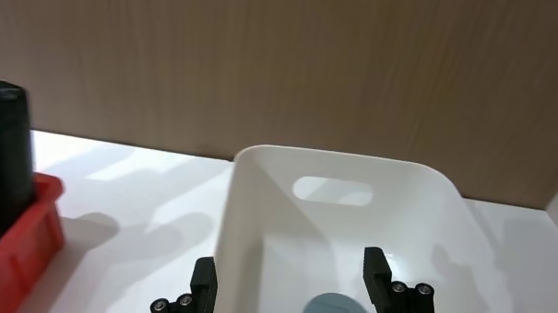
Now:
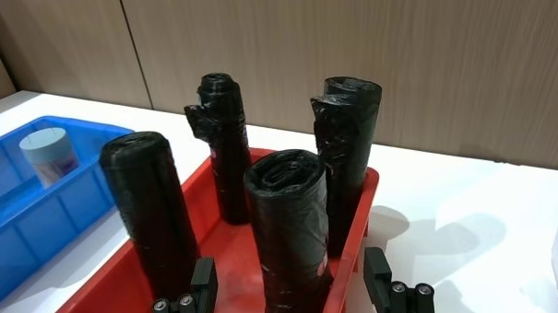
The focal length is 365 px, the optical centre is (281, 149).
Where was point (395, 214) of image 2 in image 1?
[106, 221]
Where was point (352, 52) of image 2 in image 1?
[76, 44]
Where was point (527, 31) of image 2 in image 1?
[234, 40]
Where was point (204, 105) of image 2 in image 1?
out of view
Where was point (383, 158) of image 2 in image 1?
[118, 160]
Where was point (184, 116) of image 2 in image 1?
out of view
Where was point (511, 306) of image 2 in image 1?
hidden
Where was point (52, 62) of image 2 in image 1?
out of view
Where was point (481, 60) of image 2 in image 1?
[201, 63]
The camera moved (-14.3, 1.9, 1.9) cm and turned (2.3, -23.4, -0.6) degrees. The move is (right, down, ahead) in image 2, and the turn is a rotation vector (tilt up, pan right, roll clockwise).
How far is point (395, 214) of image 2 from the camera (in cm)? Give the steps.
Same point in image 1: (106, 221)
Lens distortion: small
Corrected for the turn = (106, 221) rotated by (-2.3, 23.4, 0.6) degrees = (265, 228)
Parallax in x = 265 − 395 = -130 px
Pixels from centre = 265 − 281 = -16 px
Depth = (focal length × move right − pixels from centre × move ahead) ÷ parallax = (365 × (-14.3) − (-16) × 1.9) ÷ (-130) = (-5219.5 − (-30.4)) ÷ (-130) = -5189.1 ÷ (-130) = 39.9 cm
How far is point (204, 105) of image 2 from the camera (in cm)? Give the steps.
Same point in image 1: out of view, so can't triangulate
Depth by eye ≈ 32.5 cm
